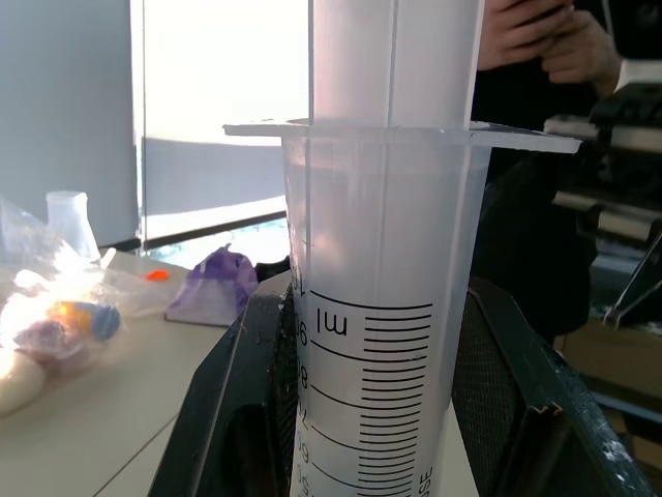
Straight-line distance, the surface at x=360, y=344 to the surface at x=279, y=449: 2.2 centimetres.
Relative to the camera, the surface at x=279, y=449 sits at a depth of 6.3 centimetres.
The distance separating the surface at x=431, y=476 and the surface at x=113, y=21 is roughly 104.7 centimetres.
The surface at x=471, y=310 is at a depth of 7.9 centimetres.
The nearer to the camera, of the surface at x=360, y=344 and the surface at x=301, y=480, is the surface at x=360, y=344.
Measured from the camera, the surface at x=431, y=476 is 9.2 centimetres away.
The z-distance from the camera to the surface at x=113, y=21 is 85.4 centimetres.
